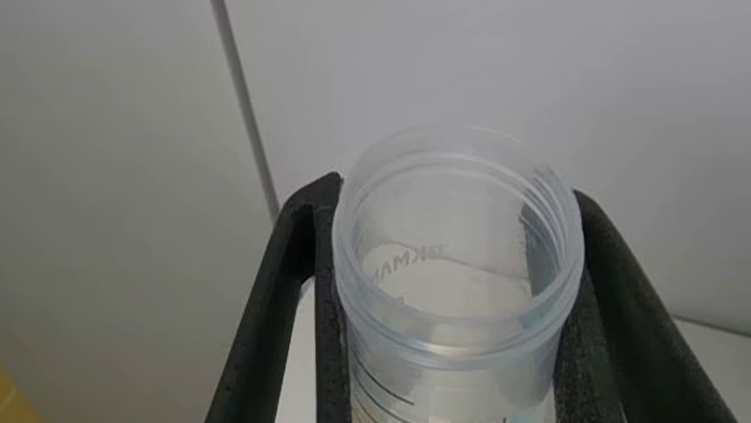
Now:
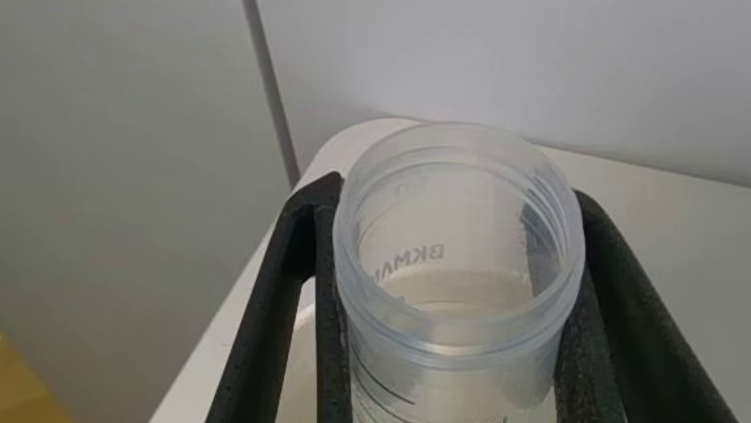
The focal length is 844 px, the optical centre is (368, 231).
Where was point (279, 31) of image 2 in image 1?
[282, 173]
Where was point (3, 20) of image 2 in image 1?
[42, 142]
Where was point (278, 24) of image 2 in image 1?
[281, 168]
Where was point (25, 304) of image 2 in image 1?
[44, 370]
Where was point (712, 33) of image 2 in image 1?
[632, 200]
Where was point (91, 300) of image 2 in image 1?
[108, 370]
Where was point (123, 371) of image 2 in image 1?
out of view
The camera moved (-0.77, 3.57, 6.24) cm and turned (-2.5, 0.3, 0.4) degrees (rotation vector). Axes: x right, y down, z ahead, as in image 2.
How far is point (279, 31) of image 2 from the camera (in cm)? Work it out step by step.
In image 1: (282, 173)
Lens distortion: small
Corrected for the turn = (282, 173) rotated by (2.5, -0.3, -0.4) degrees = (277, 136)
Disparity in y = 136 − 31 = 105 px
Pixels from centre = 136 − 231 = -95 px
Depth = (focal length × move down − pixels from centre × move ahead) / disparity = (844 × 3.57 − (-95) × 6.24) / 105 = (3013.08 − (-592.8)) / 105 = 3605.88 / 105 = 34.3 cm
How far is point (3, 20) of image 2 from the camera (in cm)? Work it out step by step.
In image 1: (42, 142)
Lens distortion: small
Corrected for the turn = (42, 142) rotated by (2.5, -0.3, -0.4) degrees = (34, 107)
Disparity in y = 107 − 20 = 87 px
Pixels from centre = 107 − 231 = -124 px
Depth = (focal length × move down − pixels from centre × move ahead) / disparity = (844 × 3.57 − (-124) × 6.24) / 87 = (3013.08 − (-773.76)) / 87 = 3786.84 / 87 = 43.5 cm
